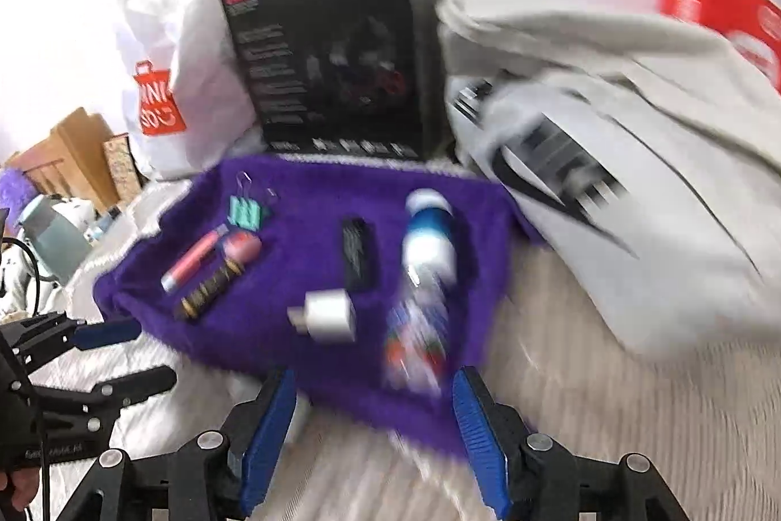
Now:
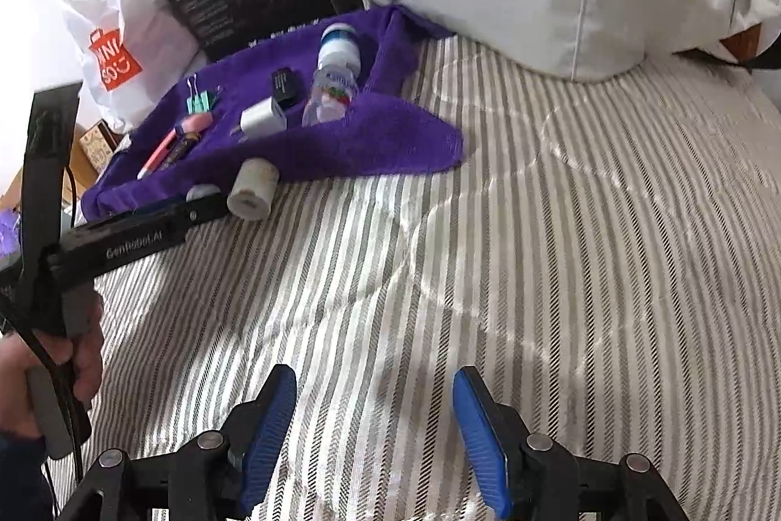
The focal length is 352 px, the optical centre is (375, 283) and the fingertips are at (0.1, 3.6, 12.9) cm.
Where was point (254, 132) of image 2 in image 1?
[319, 334]
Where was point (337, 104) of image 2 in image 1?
[431, 368]
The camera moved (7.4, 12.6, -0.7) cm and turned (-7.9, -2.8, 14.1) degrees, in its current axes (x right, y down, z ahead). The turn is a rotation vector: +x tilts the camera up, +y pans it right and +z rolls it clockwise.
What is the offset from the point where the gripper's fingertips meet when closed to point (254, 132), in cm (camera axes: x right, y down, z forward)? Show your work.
Match in image 1: (319, 334)
Lens distortion: too large to triangulate
Depth ≈ 24.3 cm
Right of the camera ≈ -9.4 cm
Down from the camera ≈ -11.7 cm
Offset = (right, down, depth) − fingertips = (-9.4, -11.7, 24.3) − (0.1, 3.6, 12.9) = (-9.5, -15.3, 11.4) cm
Between the fingers? no
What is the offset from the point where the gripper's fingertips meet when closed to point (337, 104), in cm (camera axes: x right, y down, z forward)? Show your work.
Match in image 1: (431, 368)
Lens distortion: too large to triangulate
Depth ≈ 20.3 cm
Right of the camera ≈ -2.4 cm
Down from the camera ≈ -11.4 cm
Offset = (right, down, depth) − fingertips = (-2.4, -11.4, 20.3) − (0.1, 3.6, 12.9) = (-2.5, -15.0, 7.4) cm
Between the fingers? no
